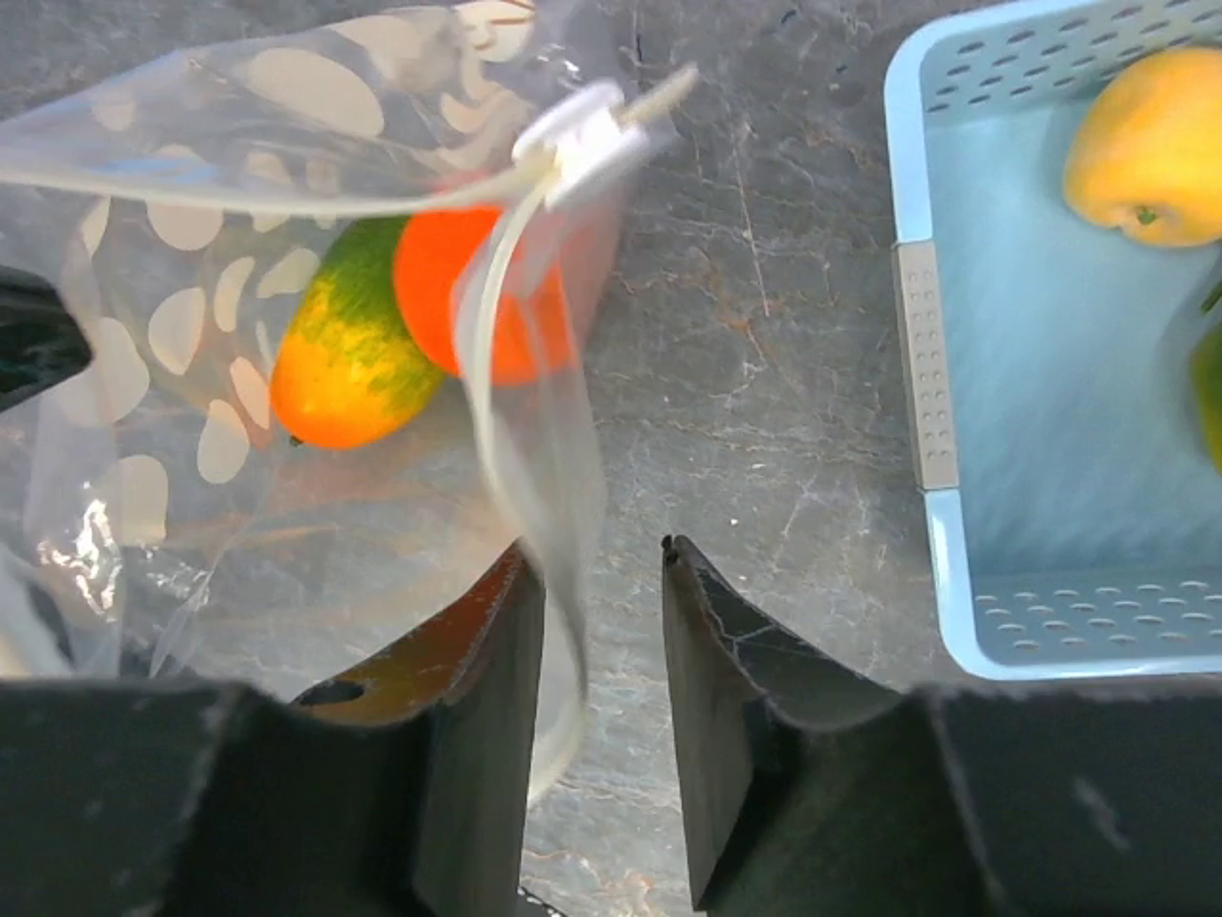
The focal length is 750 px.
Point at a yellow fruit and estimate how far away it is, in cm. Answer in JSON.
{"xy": [1142, 170], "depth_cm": 24.4}
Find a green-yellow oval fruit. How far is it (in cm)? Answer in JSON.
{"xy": [354, 377], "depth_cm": 28.3}
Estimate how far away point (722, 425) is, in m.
0.333
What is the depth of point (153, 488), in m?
0.395
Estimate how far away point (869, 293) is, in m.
0.315
